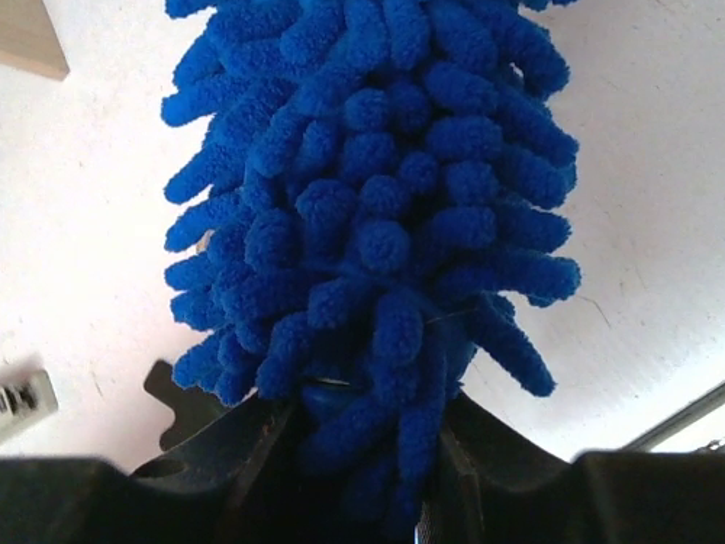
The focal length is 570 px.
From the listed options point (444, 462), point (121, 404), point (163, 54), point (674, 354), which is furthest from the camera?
point (121, 404)

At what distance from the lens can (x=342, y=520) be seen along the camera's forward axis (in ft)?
0.339

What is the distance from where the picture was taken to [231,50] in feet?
0.345

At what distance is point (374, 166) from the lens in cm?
9.9

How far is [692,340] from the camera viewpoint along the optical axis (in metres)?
0.227

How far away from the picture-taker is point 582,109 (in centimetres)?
24.4

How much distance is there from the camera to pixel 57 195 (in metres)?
0.409

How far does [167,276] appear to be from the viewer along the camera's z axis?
0.398 feet

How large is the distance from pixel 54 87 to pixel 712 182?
16.23 inches

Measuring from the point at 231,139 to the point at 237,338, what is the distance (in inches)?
1.48

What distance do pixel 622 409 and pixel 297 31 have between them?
21.0cm

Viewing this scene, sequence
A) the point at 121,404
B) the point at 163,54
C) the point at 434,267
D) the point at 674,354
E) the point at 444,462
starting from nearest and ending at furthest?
1. the point at 444,462
2. the point at 434,267
3. the point at 674,354
4. the point at 163,54
5. the point at 121,404

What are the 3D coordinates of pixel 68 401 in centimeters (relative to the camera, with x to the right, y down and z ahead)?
(-21.4, 9.4, 41.1)

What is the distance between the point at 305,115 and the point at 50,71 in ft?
1.216

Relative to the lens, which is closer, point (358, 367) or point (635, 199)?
point (358, 367)

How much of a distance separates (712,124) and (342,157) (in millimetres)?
189

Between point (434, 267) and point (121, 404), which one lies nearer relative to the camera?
point (434, 267)

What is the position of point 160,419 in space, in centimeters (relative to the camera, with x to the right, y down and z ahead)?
(-13.2, 9.7, 36.8)

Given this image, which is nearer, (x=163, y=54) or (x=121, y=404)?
(x=163, y=54)

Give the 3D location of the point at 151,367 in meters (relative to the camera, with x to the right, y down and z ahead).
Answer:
(-0.138, 0.063, 0.370)

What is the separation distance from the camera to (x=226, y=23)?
105mm

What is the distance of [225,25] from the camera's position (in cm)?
10.5

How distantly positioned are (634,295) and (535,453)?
18.0 cm
